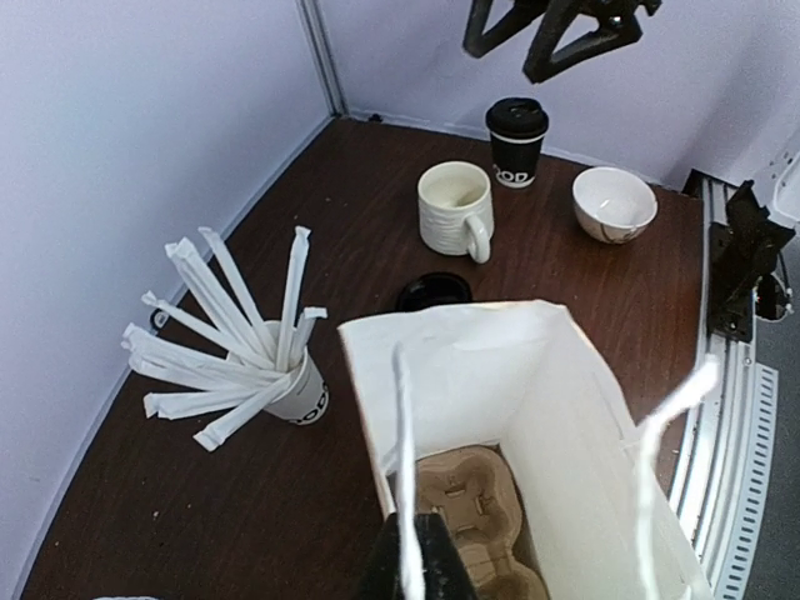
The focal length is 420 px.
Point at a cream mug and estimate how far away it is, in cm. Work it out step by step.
Location: (454, 190)
Edge pixels: (453, 161), (458, 255)
Span in the image = sqrt((458 - 453)^2 + (255 - 161)^2) = 94 px
Real span ≈ 12.5 cm
Depth = focal length * real span / span in the image = 420 * 12.5 / 94 = 55.9 cm
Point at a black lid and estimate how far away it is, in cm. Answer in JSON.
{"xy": [515, 118], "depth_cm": 51.3}
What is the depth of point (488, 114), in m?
0.533
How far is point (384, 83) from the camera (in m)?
0.735
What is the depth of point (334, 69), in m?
0.739
